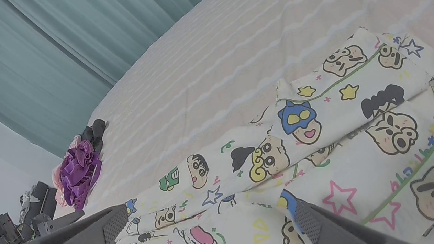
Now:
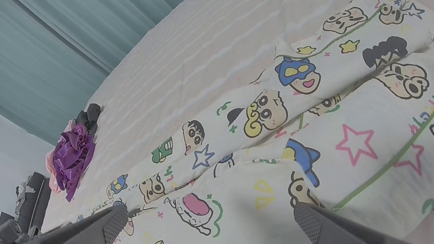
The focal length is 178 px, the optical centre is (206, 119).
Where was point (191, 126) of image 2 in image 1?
[195, 160]
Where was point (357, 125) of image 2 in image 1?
[343, 182]
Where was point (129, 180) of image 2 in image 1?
[138, 204]
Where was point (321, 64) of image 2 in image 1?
[322, 111]
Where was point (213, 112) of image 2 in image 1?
[217, 149]
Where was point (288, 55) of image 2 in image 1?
[290, 99]
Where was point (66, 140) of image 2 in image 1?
[73, 157]
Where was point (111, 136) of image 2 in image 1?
[117, 156]
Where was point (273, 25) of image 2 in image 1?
[273, 56]
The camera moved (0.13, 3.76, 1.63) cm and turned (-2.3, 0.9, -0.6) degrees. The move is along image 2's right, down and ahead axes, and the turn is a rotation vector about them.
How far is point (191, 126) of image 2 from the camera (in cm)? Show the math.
Match in image 1: (195, 160)
Lens distortion: small
With the camera's turn undone = (195, 160) rotated by (2.3, -0.9, 0.6) degrees = (192, 152)
Shift in y = 152 - 126 = 26 px
Pixels from centre = 152 - 119 = 33 px
Depth = (focal length * move down - pixels from centre * move ahead) / shift = (178 * 3.76 - 33 * 1.63) / 26 = (669.28 - 53.79) / 26 = 615.49 / 26 = 23.7 cm
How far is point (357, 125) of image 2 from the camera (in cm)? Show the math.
Match in image 1: (343, 182)
Lens distortion: too large to triangulate
Depth by eye ≈ 8.9 cm
